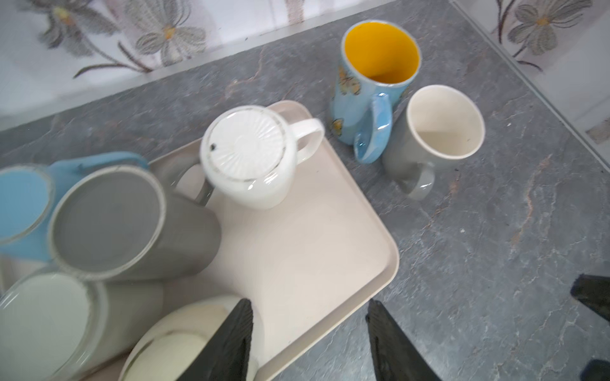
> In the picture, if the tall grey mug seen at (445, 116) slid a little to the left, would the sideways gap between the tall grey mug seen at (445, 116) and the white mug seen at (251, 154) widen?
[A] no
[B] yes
A
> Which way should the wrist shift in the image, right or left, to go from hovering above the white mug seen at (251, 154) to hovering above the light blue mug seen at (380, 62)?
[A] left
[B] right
B
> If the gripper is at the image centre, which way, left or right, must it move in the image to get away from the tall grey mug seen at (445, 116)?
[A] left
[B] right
A
